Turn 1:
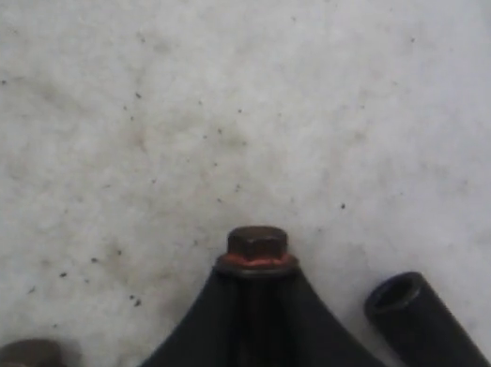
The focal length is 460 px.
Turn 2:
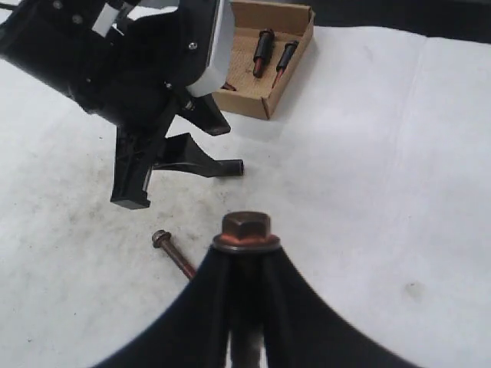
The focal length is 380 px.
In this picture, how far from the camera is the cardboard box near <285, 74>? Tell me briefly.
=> Around 0.430 m.
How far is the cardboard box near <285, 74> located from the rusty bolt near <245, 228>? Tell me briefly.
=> Just about 0.351 m.
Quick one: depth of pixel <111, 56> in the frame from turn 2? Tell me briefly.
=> About 0.239 m.
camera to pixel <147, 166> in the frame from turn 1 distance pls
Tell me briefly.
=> 0.121 m, roughly.
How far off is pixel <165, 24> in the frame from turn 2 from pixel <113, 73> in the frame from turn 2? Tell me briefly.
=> Roughly 0.044 m in a straight line.
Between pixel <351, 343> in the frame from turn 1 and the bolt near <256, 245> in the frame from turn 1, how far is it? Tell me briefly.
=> About 0.033 m, straight-line.
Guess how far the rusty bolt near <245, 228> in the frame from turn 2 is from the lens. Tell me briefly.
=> The rusty bolt near <245, 228> in the frame from turn 2 sits about 0.105 m away.
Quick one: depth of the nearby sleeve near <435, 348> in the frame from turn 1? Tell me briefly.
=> Close to 0.112 m.
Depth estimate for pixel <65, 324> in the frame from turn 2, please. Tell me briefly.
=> Pixel <65, 324> in the frame from turn 2 sits about 0.356 m away.
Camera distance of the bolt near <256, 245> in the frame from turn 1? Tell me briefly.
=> Around 0.106 m.
